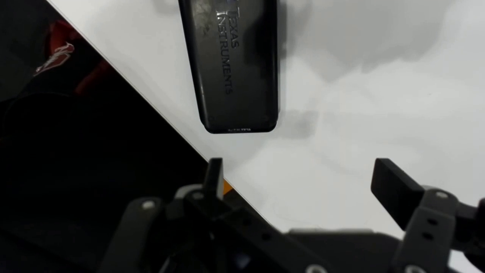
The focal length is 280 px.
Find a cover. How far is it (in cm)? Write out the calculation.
Pixel: (242, 79)
Edge pixels: (190, 67), (278, 65)
Span in the image = sqrt((278 - 190)^2 + (67 - 65)^2) = 88 px
Actual span: about 8.4 cm
Distance from the camera = focal length * actual span / span in the image = 280 * 8.4 / 88 = 26.7 cm
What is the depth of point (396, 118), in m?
0.311
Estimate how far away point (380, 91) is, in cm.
29.4
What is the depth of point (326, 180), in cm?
36.8
